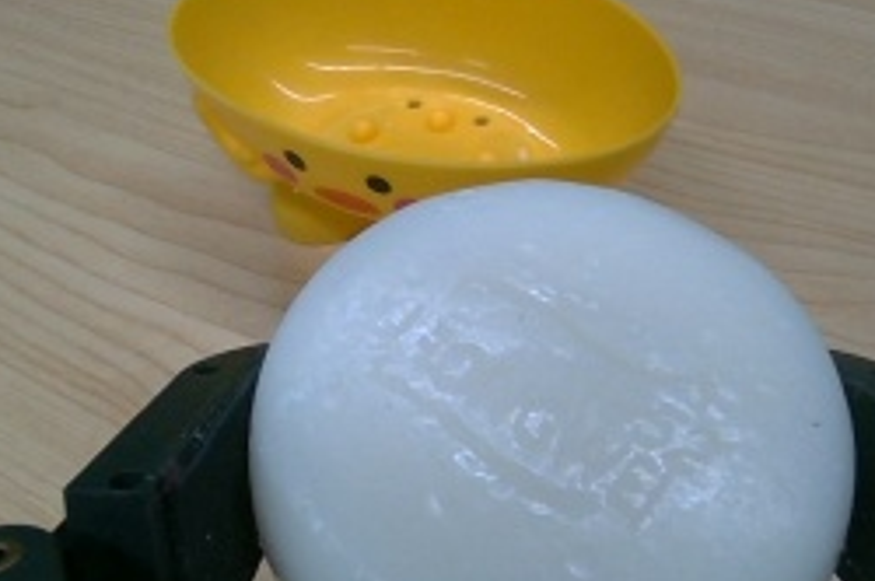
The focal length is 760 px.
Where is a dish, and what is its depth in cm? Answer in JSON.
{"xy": [432, 82], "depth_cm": 21.1}
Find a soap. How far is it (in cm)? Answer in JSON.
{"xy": [547, 463], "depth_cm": 7.2}
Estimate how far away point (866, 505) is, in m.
0.082
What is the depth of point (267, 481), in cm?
7.7
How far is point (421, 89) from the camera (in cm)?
21.1
